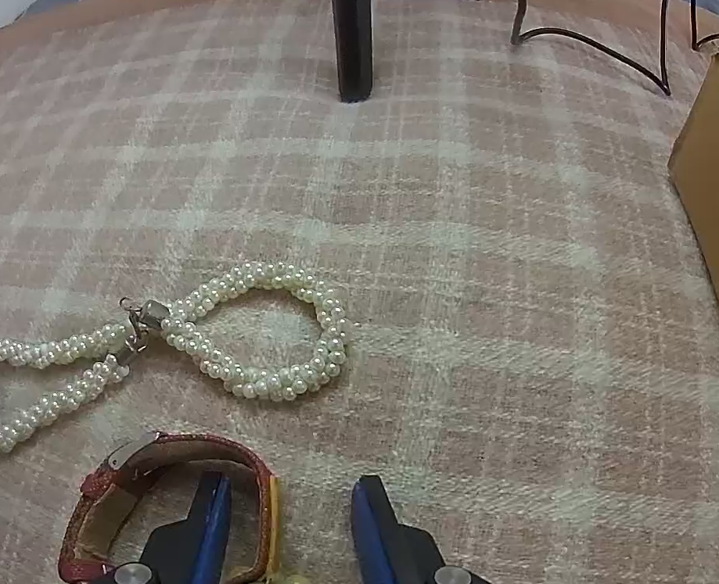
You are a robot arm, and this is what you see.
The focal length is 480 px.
[INFO] viewer distance to the surface at (397, 555) (centimetres): 7.9
[INFO] the plaid blanket at (436, 284) depth from viewpoint (centimetres): 14.8
[INFO] depth to the surface at (7, 310) (centimetres): 15.8
[INFO] dist the surface at (7, 310) to the plaid blanket at (436, 284) (centimetres): 16.5
